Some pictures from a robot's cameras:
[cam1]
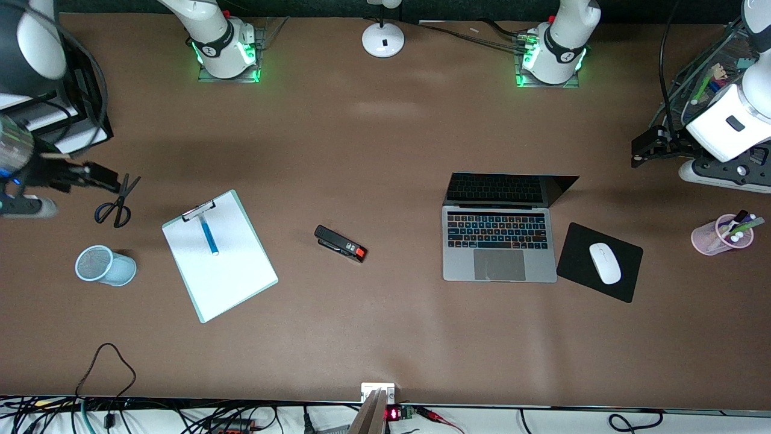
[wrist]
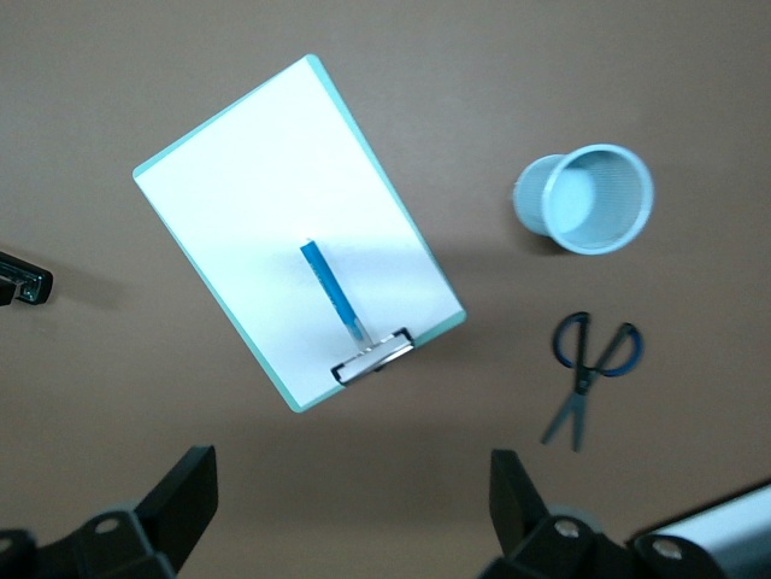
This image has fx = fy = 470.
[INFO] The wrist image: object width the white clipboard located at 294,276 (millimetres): 220
